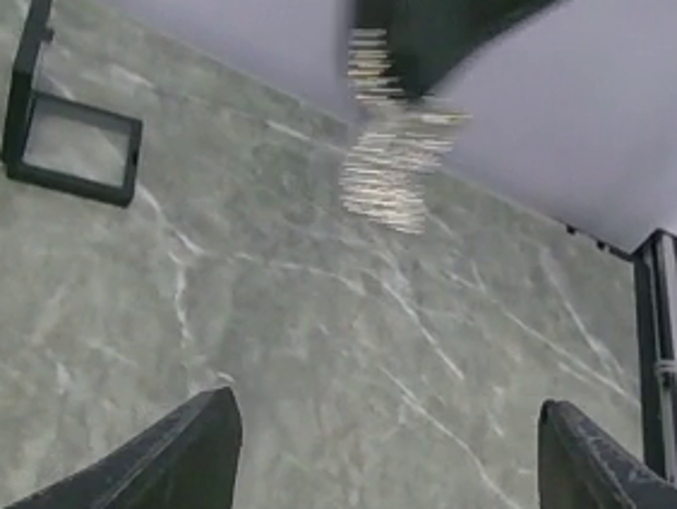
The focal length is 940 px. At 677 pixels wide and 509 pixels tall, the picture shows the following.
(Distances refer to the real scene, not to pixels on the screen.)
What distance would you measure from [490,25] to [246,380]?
0.36m

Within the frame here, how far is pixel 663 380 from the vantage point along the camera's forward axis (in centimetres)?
66.7

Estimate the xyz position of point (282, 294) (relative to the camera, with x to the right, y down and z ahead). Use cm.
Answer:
(-3.3, 2.4, 57.0)

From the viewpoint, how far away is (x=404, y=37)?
15.5 cm

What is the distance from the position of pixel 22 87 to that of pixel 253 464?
225mm

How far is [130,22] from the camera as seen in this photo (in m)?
0.68

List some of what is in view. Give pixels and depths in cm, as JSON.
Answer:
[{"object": "brooch", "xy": [390, 152], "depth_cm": 16.4}]

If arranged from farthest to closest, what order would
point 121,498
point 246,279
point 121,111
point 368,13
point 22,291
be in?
1. point 121,111
2. point 246,279
3. point 22,291
4. point 368,13
5. point 121,498

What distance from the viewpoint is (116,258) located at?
1.767ft

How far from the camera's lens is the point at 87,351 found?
490 mm

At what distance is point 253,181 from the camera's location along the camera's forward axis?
0.62m

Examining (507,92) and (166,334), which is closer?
(166,334)

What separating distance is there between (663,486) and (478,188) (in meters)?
0.63

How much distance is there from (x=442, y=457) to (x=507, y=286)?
16.6 cm

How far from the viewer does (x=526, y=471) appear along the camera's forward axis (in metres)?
0.56

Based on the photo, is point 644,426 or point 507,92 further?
point 507,92

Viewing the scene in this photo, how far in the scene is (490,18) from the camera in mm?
182

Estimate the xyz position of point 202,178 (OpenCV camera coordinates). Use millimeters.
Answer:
(-84, -47, 607)
